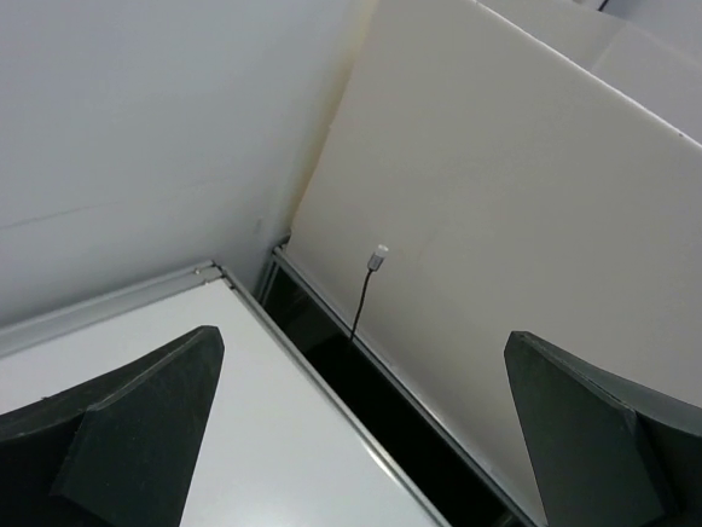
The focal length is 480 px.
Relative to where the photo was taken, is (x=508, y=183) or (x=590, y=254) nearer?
(x=590, y=254)

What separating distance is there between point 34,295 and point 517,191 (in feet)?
2.247

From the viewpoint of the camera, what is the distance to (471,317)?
766 millimetres

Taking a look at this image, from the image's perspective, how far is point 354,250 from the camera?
0.910 meters

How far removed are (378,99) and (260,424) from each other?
523 mm

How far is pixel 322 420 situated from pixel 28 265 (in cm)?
45.3

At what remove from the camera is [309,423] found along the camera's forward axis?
704mm

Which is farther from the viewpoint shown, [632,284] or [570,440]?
[632,284]

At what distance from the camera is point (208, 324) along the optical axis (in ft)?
2.511

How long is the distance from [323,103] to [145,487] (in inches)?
31.51

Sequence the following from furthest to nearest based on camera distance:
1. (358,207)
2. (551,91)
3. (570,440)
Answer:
1. (358,207)
2. (551,91)
3. (570,440)

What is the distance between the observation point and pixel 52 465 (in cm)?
7.1

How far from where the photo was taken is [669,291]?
21.50 inches

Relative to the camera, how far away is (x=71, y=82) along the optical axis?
0.511 m

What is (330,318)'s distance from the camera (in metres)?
0.980

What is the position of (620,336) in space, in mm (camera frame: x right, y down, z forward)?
(354, 96, 606)

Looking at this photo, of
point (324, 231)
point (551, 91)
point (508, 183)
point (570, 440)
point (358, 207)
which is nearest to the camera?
point (570, 440)

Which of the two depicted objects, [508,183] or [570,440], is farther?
[508,183]

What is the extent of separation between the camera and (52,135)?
0.536 meters

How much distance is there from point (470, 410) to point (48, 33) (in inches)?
31.04

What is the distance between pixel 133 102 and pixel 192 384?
0.548 m

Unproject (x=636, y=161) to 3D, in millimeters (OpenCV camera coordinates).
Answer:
(326, -117, 529)

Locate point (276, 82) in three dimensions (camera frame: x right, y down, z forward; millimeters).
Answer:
(-111, -270, 716)
